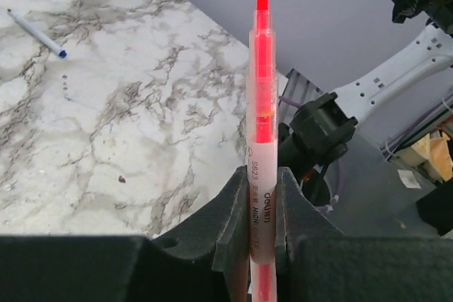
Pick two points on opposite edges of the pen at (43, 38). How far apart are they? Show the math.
True size ≈ 8.8 cm
Edges: (8, 12), (66, 56)
Apparent size = √((66 - 8)² + (56 - 12)²) = 73 px
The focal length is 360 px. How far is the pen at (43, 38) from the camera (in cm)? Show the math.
Distance = focal length · true size / apparent size = 360 · 8.8 / 73 = 43.4 cm
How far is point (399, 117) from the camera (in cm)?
83.5
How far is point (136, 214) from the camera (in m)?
0.396
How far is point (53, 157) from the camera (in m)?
0.377
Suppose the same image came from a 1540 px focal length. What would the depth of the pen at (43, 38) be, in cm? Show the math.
Distance = focal length · true size / apparent size = 1540 · 8.8 / 73 = 185.6 cm
